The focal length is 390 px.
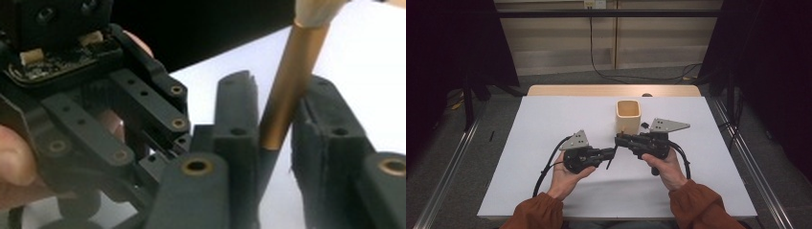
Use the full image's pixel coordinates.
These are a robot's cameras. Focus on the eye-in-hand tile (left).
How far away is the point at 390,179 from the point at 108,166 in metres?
0.099

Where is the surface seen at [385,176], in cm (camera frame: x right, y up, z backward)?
(3.1, -1.1, -6.6)

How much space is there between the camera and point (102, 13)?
17.8cm

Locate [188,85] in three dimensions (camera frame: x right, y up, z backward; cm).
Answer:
(-1.7, 3.6, -47.6)

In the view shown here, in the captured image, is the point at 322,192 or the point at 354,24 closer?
the point at 322,192

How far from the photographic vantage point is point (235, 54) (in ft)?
1.687

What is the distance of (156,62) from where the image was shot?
18.6 cm

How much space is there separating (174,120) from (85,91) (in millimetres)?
47

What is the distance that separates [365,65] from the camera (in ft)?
1.348

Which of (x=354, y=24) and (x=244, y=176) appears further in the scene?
(x=354, y=24)

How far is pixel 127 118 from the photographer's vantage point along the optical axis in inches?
7.16

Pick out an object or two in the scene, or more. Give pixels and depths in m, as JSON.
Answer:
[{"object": "makeup brush", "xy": [302, 65], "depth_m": 0.086}]

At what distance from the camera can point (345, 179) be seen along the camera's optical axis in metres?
0.078

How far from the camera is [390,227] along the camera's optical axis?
0.187 ft

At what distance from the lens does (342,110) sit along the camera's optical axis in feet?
0.271

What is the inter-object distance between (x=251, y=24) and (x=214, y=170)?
1206 mm

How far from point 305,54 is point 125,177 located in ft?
0.271

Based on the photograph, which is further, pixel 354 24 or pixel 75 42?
pixel 354 24
